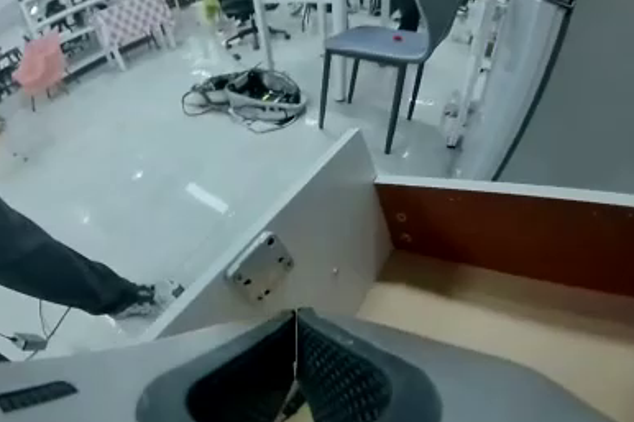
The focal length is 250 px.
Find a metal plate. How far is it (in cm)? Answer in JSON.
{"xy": [255, 265], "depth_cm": 15.1}
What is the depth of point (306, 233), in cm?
18.7
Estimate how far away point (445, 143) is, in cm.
103.4
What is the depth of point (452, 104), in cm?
96.5
